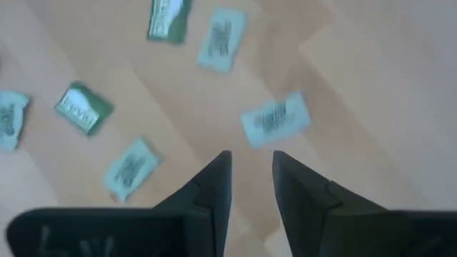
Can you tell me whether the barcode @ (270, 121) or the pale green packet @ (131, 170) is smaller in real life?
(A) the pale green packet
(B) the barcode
B
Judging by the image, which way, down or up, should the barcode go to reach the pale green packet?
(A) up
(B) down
B
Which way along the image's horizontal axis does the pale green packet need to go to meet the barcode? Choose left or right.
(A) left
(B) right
B
